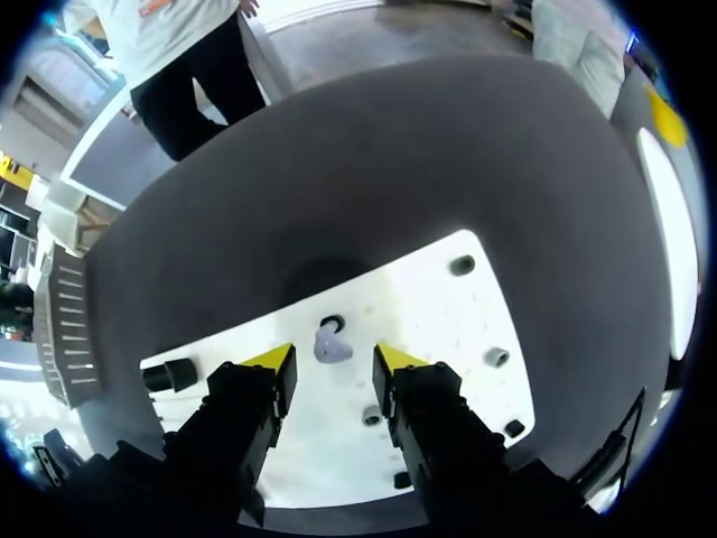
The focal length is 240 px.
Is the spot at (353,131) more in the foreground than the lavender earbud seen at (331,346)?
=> no
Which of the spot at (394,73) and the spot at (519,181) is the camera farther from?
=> spot at (394,73)
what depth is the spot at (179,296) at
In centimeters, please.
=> 15.8
